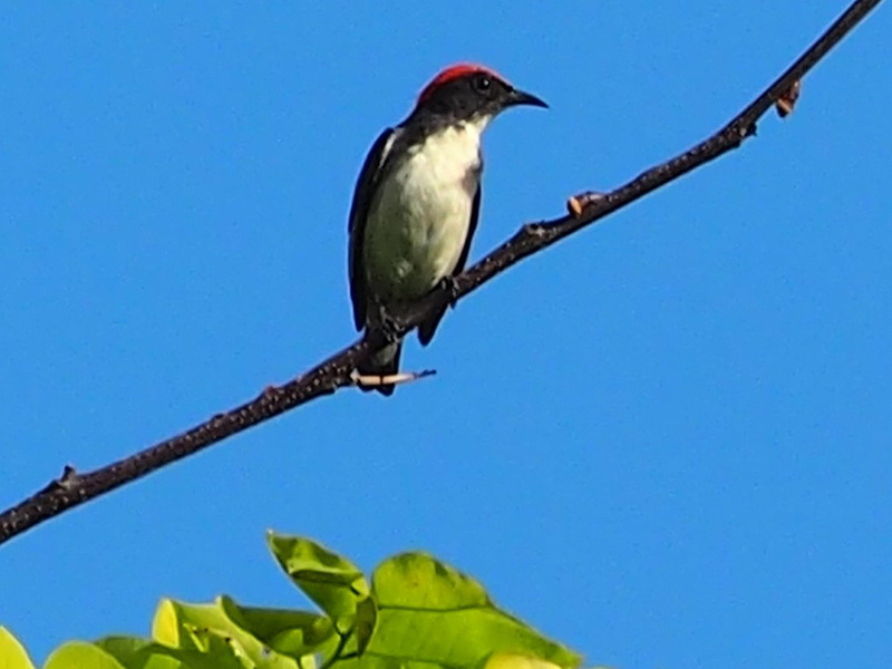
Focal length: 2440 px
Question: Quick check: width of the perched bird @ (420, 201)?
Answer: 2.9 centimeters

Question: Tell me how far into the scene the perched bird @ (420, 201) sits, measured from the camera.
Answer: 56.5 centimeters

